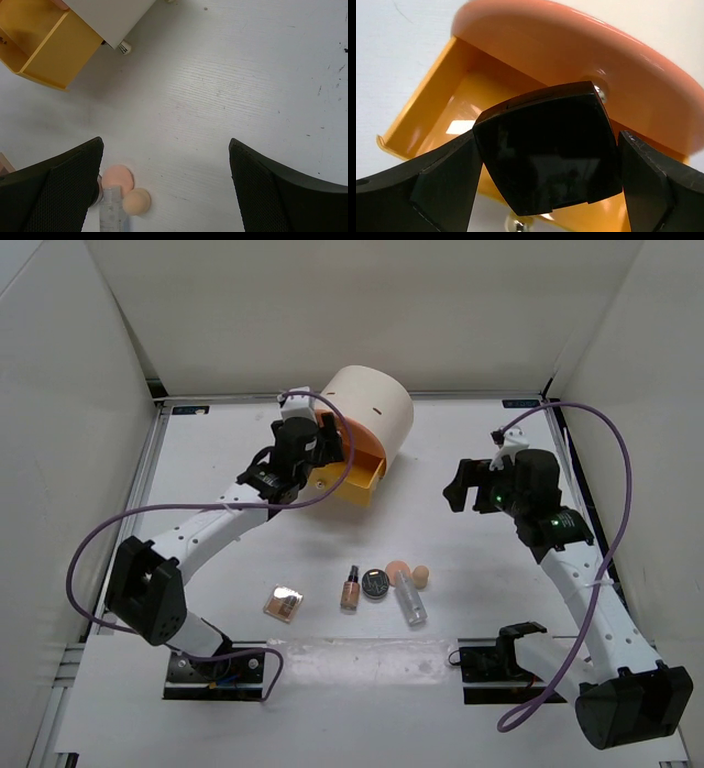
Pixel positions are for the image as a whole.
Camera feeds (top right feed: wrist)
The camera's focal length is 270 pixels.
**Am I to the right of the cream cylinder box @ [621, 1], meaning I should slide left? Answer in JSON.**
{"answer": false}

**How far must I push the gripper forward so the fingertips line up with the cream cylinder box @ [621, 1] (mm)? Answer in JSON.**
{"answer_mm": 59}

